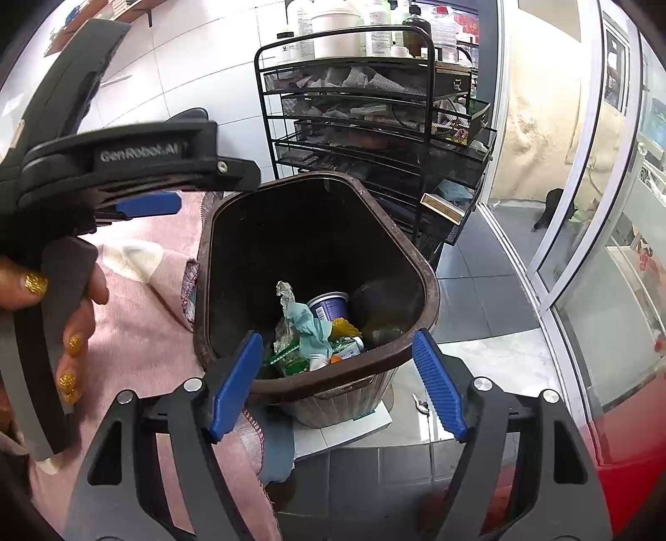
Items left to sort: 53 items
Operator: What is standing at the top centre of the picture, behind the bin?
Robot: It is a black mesh rack with several tiers and bottles on top.
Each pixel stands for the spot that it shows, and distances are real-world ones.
Operator: Distance between the spot at pixel (369, 89) and the spot at pixel (123, 342) please
No need to be exact.
Robot: About 525 mm
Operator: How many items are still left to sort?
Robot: 53 items
Operator: I need the depth offset of the spot at pixel (344, 154) relative to the dark brown trash bin near (428, 291), please. No need to be exact.
Robot: About 361 mm
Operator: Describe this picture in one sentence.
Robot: A hand-held gripper with blue-tipped jaws is held over a dark brown trash bin with some rubbish in it, with a black mesh rack and a glass door behind it.
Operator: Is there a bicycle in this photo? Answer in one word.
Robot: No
Operator: Report the point-to-point distance between the spot at pixel (344, 154) and the dark brown trash bin near (428, 291). No need to be exact.
Robot: About 463 mm
Operator: How far away from the viewer does the spot at pixel (123, 342) sit? No need to be exact.
Robot: About 119 mm
